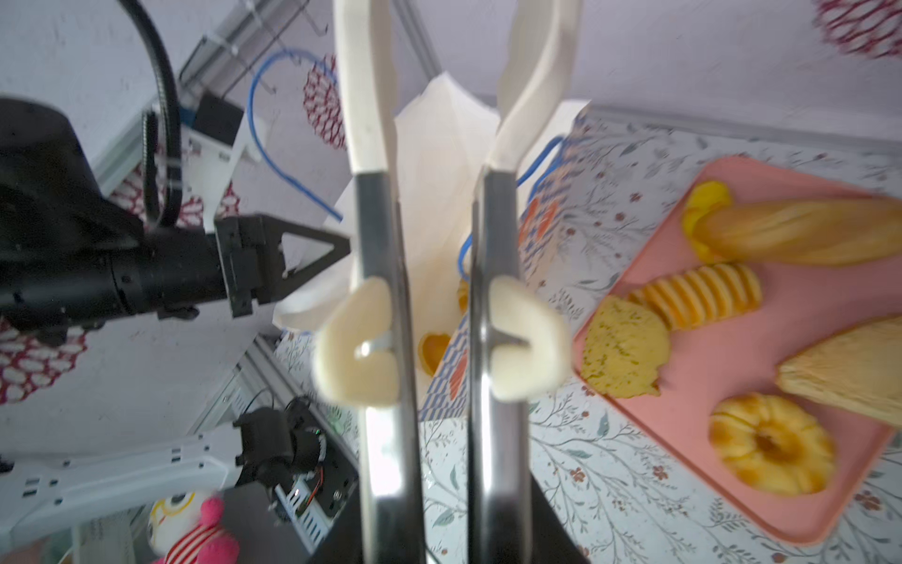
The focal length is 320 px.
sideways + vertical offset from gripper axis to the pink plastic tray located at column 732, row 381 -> 32.8 cm right, 17.7 cm down
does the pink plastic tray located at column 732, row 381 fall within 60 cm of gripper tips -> yes
